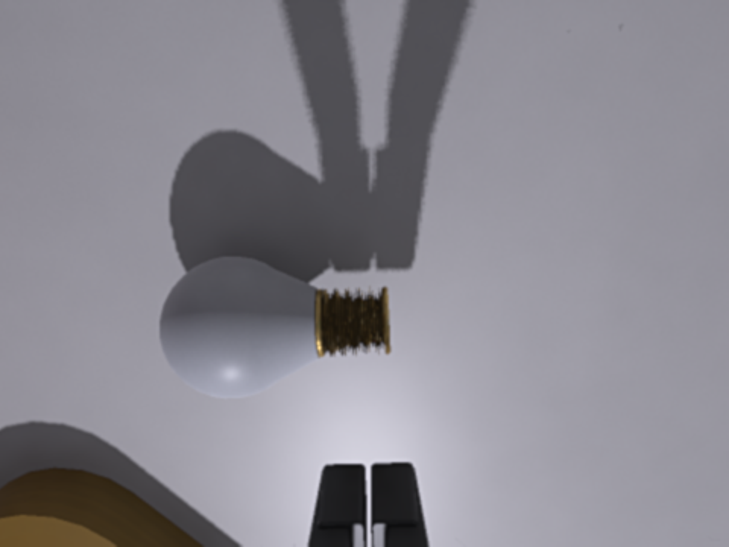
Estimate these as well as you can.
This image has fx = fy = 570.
From the camera's viewpoint, the farther of the surface at 260,532 and the surface at 325,107 is the surface at 260,532.
In terms of distance to the camera, between the bulb at 260,325 and the surface at 678,520 the larger belongs to the surface at 678,520.
From the viewpoint of this photo, the surface at 470,468 is 17.7 centimeters away.
Comparing how far the surface at 710,404 and the surface at 266,344 are from the camera, the nearer is the surface at 266,344.
